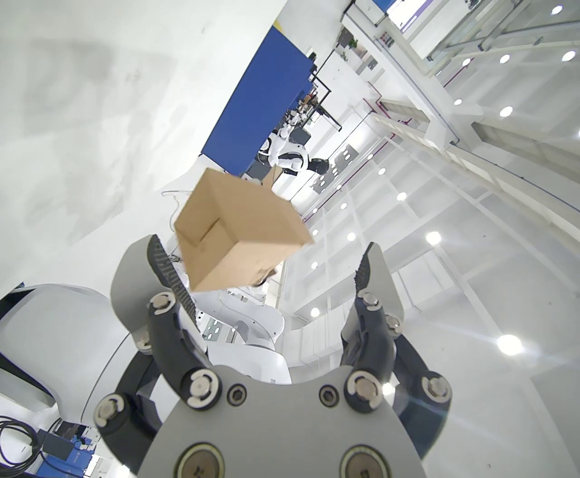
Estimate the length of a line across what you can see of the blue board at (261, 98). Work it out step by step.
Actual span ≈ 60.0 cm
Edges: (221, 165), (294, 46)
Span in the image = √((294 - 221)² + (165 - 46)²) = 140 px
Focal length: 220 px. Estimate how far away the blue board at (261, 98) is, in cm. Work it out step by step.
Depth = focal length × actual span / span in the image = 220 × 60.0 / 140 = 94.3 cm
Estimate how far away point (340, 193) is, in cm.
901.0
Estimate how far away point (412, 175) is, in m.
6.71
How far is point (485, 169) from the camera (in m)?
4.35
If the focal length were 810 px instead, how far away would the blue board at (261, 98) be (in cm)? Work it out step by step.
Depth = focal length × actual span / span in the image = 810 × 60.0 / 140 = 347.1 cm
